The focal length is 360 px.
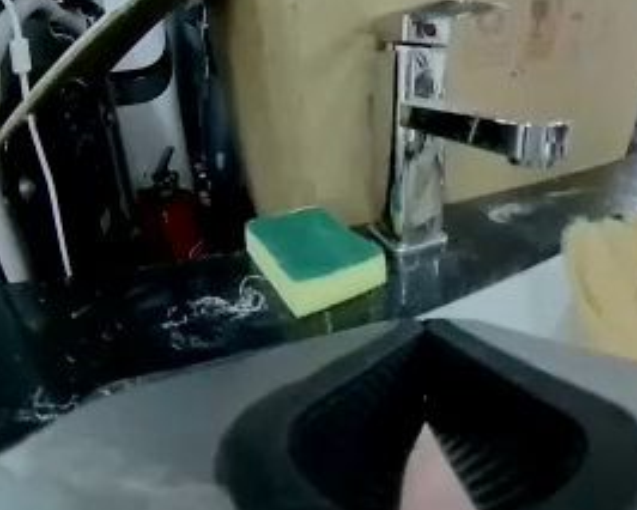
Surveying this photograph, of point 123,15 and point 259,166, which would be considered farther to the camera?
point 259,166

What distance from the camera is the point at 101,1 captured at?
690 mm

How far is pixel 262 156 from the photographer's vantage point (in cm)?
31.9

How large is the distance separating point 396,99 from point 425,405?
0.179 meters

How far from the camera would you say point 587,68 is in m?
0.282

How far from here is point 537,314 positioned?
0.896 feet

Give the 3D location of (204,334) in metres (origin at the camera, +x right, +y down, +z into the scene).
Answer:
(-0.062, 0.044, 0.209)

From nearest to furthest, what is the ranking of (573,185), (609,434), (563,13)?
(609,434) < (563,13) < (573,185)

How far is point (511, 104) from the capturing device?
286 mm

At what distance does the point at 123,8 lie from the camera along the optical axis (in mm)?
170

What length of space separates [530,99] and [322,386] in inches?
13.38

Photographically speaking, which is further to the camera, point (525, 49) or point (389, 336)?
point (525, 49)

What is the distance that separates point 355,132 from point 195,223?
0.641 m

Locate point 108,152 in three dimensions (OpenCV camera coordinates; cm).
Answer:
(-45.6, -19.1, 73.8)

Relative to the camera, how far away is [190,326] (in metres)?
0.213

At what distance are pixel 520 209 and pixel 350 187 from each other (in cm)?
16.7

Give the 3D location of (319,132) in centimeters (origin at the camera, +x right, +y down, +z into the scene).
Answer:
(-0.1, -9.0, 26.2)

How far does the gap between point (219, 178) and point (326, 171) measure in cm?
108.8

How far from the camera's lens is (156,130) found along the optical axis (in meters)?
1.045

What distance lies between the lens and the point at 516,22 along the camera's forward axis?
0.233 meters

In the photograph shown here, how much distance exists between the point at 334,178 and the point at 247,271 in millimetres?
98

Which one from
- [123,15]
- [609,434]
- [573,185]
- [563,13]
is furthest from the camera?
[573,185]
